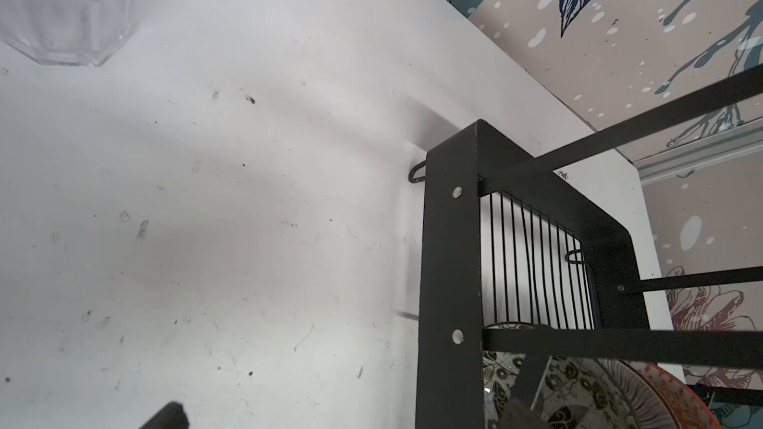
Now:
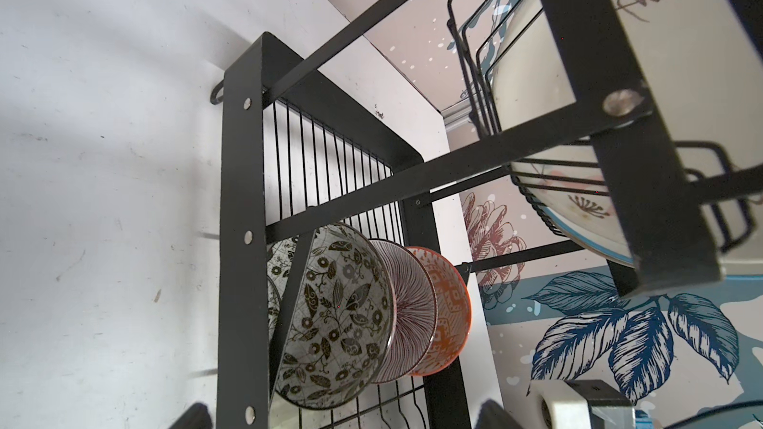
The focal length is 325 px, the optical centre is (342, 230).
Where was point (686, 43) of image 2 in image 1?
out of view
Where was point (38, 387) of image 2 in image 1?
out of view
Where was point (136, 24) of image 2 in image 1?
[358, 117]
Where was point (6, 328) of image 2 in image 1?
[262, 389]
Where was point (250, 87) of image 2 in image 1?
[462, 175]
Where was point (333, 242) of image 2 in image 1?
hidden
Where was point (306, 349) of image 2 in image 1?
out of view
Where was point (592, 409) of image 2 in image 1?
out of view
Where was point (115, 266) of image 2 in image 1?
[332, 340]
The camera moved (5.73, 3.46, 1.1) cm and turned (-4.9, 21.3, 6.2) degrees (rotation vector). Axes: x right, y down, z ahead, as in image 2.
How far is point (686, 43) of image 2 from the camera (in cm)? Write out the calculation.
Match in image 1: out of view, so can't triangulate
Estimated depth ≈ 17.2 cm
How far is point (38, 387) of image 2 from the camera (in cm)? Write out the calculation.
Match in image 1: out of view, so can't triangulate
Estimated depth ≈ 15.8 cm
